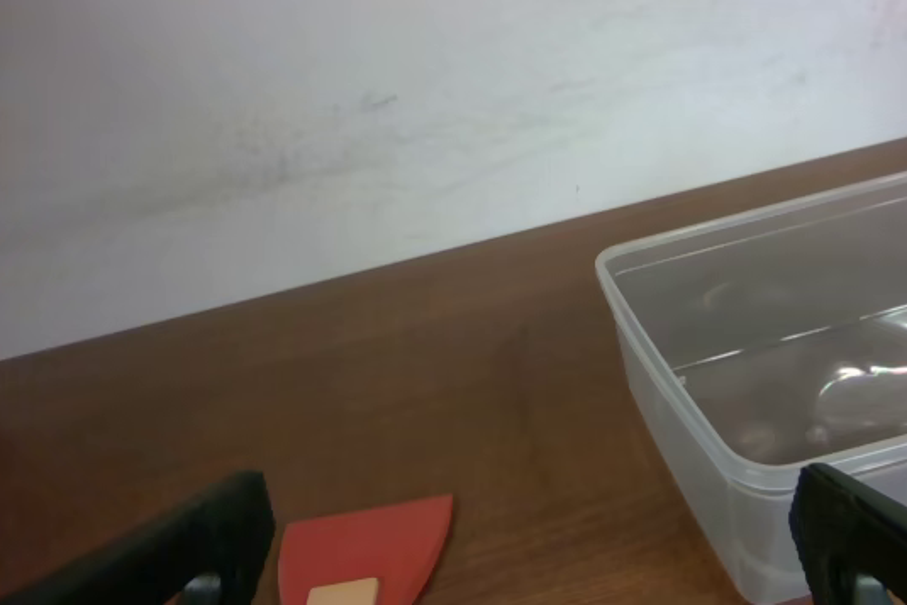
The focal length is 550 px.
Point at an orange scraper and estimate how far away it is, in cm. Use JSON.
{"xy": [358, 556], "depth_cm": 28.5}
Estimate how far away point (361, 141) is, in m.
0.556
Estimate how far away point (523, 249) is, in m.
0.588
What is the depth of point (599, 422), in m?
0.348
